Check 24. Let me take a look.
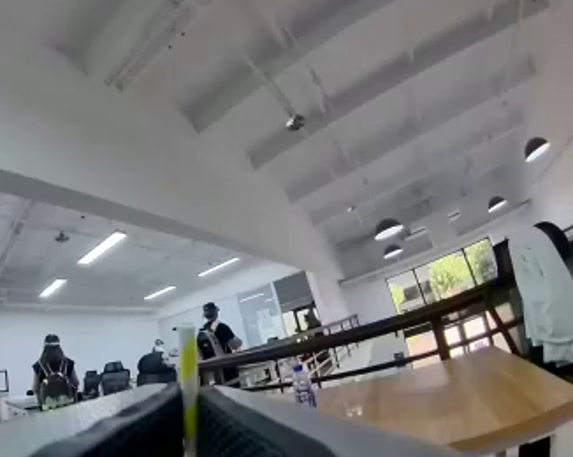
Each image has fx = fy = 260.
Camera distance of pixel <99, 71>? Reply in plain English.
185 cm from the camera.
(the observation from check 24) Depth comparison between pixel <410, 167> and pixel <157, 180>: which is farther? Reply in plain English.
Pixel <410, 167> is further away.
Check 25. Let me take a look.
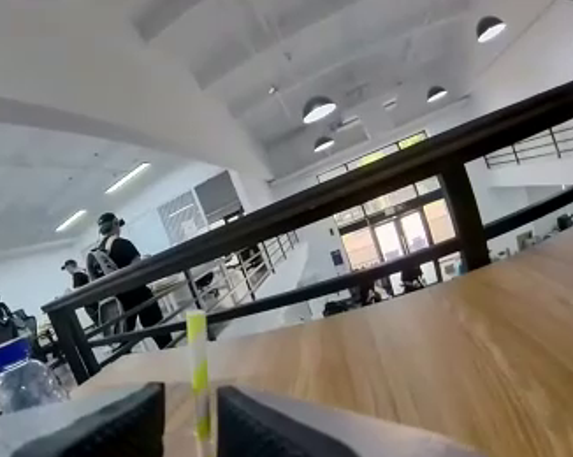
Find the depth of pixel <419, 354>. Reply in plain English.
It's 34 cm away.
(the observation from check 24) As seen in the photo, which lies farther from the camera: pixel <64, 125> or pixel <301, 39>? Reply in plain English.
Looks like pixel <301, 39>.
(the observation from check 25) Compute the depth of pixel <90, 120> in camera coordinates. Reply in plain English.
Maybe 153 cm.
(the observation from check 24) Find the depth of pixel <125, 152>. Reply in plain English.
Approximately 185 cm.
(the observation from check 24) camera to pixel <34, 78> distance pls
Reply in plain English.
It's roughly 122 cm from the lens.
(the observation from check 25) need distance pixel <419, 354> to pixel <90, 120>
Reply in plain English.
Around 219 cm, point to point.
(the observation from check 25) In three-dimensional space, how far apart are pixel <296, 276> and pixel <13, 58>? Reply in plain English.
Roughly 533 cm in a straight line.
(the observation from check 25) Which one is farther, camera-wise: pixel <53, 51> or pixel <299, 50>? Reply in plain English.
pixel <299, 50>
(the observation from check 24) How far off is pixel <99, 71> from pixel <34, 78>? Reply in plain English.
Roughly 73 cm.
